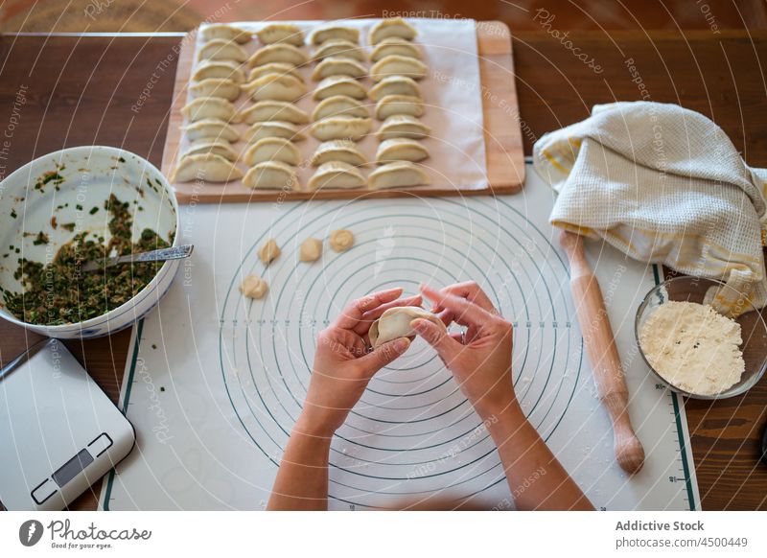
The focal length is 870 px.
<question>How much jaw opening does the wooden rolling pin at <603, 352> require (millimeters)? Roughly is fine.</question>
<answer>about 26mm</answer>
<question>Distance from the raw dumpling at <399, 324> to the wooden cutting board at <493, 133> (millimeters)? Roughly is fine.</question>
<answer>about 274mm</answer>
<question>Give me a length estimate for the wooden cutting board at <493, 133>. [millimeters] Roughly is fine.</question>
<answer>about 382mm</answer>
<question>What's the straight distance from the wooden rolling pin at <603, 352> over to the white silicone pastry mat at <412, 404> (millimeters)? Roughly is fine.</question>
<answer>about 183mm</answer>
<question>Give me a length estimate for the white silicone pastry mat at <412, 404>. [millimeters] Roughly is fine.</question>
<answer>about 518mm</answer>
